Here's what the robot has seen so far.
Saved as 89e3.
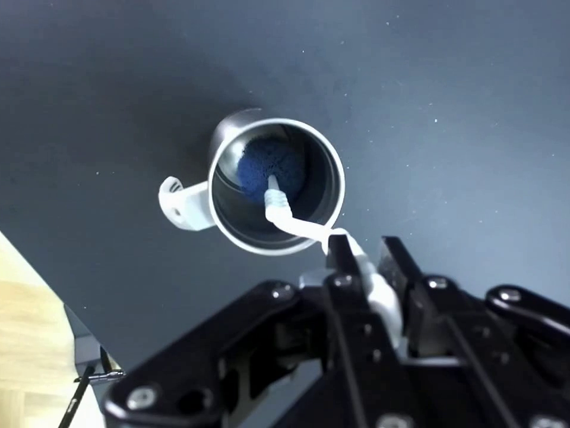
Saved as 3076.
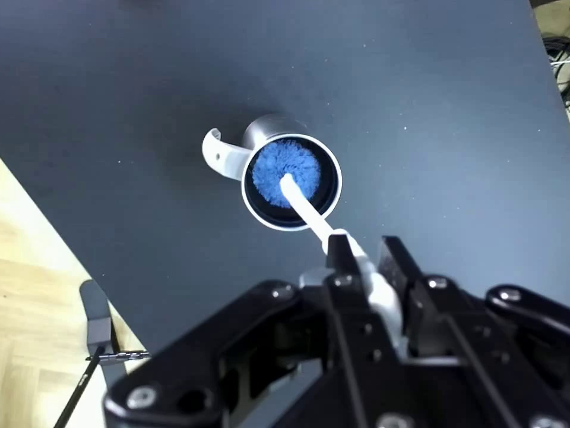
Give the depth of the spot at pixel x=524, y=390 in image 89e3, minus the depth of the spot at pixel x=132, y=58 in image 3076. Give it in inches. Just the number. -18.3
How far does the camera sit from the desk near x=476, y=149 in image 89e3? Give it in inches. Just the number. 20.3
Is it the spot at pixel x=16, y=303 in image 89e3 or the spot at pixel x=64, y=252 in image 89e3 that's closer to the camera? spot at pixel x=64, y=252 in image 89e3
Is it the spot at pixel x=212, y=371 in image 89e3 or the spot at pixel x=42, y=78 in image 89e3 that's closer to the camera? spot at pixel x=212, y=371 in image 89e3
